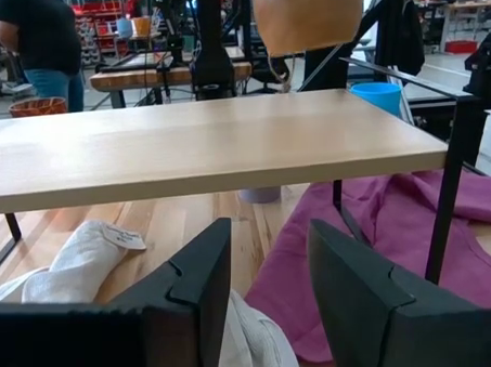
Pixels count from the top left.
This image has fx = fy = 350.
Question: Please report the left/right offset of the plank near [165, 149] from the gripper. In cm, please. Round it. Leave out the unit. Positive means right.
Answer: -7

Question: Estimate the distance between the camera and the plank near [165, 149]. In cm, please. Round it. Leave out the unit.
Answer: 25

